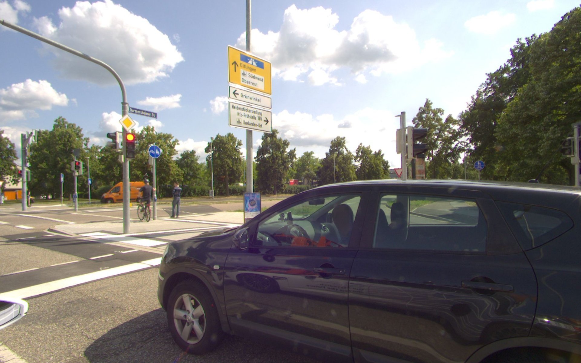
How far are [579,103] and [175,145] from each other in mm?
41312

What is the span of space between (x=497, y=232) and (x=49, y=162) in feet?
201

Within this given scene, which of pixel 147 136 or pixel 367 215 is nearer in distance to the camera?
pixel 367 215

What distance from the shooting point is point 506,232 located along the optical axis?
7.85 ft

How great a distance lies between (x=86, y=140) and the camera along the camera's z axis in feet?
171

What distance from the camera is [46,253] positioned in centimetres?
695

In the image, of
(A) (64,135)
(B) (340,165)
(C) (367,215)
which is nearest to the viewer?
(C) (367,215)

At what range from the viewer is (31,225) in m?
11.8

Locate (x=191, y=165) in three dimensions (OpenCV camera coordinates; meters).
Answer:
(-15.99, -3.31, 47.96)

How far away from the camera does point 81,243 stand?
8215 mm

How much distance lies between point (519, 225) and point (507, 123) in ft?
71.9

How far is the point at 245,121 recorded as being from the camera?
10161mm

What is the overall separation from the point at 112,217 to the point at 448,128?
34444 millimetres

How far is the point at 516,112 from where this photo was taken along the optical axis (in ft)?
60.7

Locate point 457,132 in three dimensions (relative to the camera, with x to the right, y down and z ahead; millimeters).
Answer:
(19475, -6087, 34678)

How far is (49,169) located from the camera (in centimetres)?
4658

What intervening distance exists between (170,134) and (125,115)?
113 ft

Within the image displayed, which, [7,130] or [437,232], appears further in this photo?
[7,130]

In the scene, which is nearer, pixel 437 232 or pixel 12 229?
pixel 437 232

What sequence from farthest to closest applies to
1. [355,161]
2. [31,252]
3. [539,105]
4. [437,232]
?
[355,161], [539,105], [31,252], [437,232]

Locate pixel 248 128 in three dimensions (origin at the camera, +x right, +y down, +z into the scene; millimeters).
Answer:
(-1457, -1943, 10279)

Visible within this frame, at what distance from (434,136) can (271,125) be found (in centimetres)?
2933

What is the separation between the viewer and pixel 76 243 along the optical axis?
8.29 meters
